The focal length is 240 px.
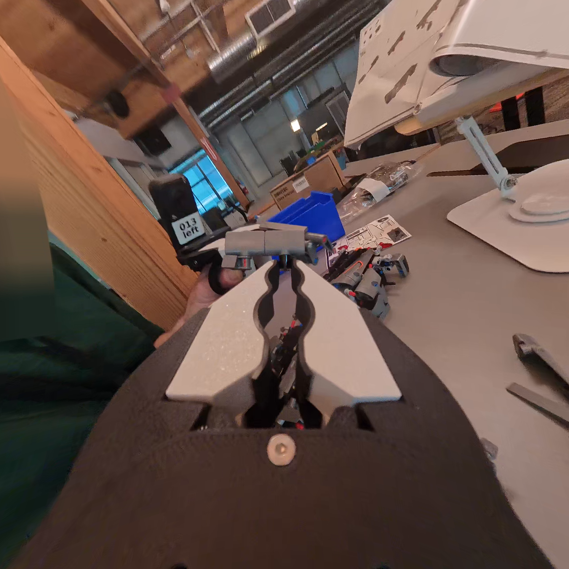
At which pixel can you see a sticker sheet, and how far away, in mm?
[374,232], 507 mm

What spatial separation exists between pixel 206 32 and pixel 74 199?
15.222 feet

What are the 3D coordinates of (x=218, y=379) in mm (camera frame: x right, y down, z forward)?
(-19, 27, 67)

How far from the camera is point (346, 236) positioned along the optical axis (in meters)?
0.56

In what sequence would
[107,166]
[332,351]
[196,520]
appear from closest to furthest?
[196,520] → [332,351] → [107,166]

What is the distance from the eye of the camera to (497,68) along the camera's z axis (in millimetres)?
217

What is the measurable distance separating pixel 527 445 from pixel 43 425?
357mm

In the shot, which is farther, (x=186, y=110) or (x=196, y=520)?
(x=186, y=110)

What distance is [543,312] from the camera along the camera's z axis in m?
0.21

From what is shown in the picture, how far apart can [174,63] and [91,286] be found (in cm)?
560.1

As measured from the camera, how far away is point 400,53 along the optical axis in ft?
1.16

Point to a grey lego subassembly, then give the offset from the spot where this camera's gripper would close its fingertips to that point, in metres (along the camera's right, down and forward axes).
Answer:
(271,241), offset (-0.009, -0.011, -0.009)

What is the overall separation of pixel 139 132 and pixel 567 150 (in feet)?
19.62

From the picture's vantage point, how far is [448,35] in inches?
8.37

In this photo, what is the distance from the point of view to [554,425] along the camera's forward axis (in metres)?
0.15

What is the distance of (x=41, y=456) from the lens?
7.23 inches

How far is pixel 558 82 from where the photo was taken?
2.67 m

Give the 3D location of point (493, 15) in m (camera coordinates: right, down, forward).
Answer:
(0.164, -0.211, 0.188)

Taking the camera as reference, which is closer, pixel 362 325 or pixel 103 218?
pixel 362 325
